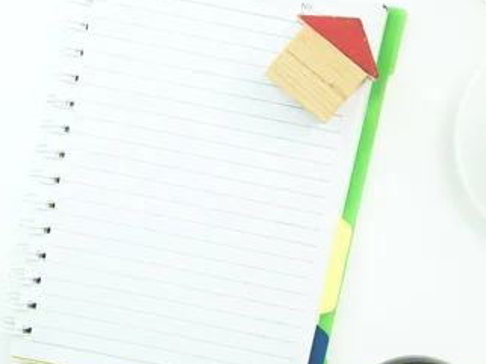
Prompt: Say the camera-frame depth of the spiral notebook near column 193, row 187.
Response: The range from the camera to the spiral notebook near column 193, row 187 is 58.6 centimeters.

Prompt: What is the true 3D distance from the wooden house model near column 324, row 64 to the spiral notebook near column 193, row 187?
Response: The estimated distance from the spiral notebook near column 193, row 187 to the wooden house model near column 324, row 64 is 9.0 centimeters.

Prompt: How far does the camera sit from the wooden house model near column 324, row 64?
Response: From where the picture was taken, the wooden house model near column 324, row 64 is about 56.6 centimeters away.

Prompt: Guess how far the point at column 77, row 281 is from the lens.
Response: The z-distance from the camera to the point at column 77, row 281 is 58.9 centimeters.

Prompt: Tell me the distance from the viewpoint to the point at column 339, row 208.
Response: The distance between the lens and the point at column 339, row 208 is 58.4 centimeters.

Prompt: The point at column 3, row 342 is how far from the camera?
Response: The camera sees the point at column 3, row 342 at a depth of 59.5 centimeters.

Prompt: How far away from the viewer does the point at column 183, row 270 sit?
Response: In this image, the depth of the point at column 183, row 270 is roughly 58.6 centimeters.

